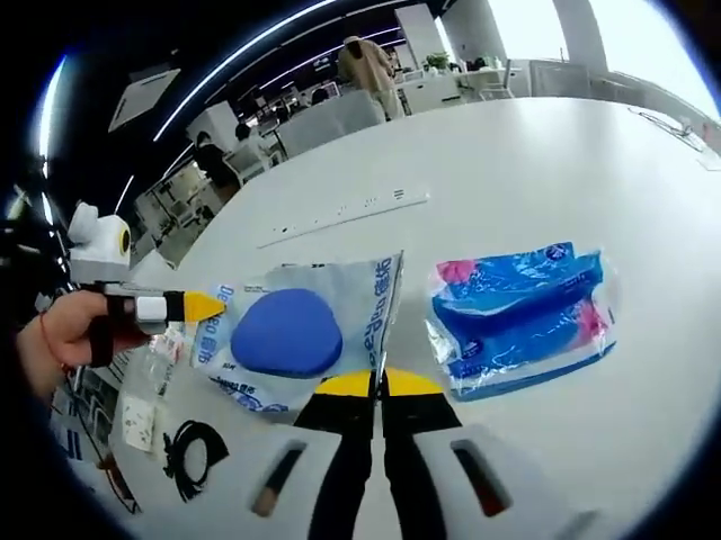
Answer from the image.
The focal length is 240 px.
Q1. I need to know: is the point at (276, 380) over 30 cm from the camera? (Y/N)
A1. N.

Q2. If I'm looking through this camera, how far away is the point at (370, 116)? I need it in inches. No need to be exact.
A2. The depth is 34 in.

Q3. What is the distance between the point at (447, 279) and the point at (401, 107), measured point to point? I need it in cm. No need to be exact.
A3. About 259 cm, straight-line.

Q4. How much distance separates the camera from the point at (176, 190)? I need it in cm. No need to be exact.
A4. Depth: 348 cm.

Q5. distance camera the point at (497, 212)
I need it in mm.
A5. It's 234 mm away.

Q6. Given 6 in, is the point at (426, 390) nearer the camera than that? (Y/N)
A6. Y.

